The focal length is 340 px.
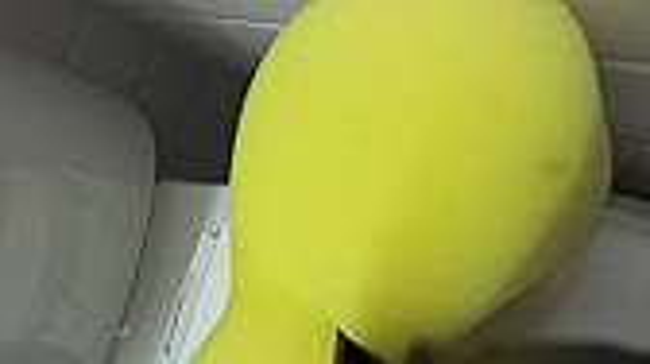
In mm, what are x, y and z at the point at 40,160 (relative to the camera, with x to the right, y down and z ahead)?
(-207, -18, 253)

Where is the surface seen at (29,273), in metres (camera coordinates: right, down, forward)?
(-0.216, 0.066, 0.252)

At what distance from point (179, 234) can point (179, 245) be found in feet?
0.034

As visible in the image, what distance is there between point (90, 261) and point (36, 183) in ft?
0.250

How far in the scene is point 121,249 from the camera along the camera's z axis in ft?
0.990

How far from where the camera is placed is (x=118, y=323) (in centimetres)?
31.9

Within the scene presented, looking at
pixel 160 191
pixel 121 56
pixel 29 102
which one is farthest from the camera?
pixel 121 56

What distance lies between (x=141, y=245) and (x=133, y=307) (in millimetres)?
60

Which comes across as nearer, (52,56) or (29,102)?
(29,102)

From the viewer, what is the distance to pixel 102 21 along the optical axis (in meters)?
0.386

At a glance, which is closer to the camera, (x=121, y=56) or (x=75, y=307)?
(x=75, y=307)

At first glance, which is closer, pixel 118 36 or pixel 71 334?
pixel 71 334

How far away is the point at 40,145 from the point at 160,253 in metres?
0.127

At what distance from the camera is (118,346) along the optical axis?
322mm

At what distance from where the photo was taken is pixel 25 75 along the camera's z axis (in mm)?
262

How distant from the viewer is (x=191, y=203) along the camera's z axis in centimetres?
29.9

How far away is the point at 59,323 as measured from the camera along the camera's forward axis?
0.279 metres

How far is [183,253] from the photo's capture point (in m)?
0.293

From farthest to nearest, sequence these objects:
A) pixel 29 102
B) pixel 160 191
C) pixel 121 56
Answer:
1. pixel 121 56
2. pixel 160 191
3. pixel 29 102

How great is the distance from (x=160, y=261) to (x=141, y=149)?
106 mm

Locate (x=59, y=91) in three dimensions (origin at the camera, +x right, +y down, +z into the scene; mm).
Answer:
(-213, -78, 279)

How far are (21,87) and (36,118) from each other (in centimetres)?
2.5

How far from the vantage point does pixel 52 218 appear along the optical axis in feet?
0.848
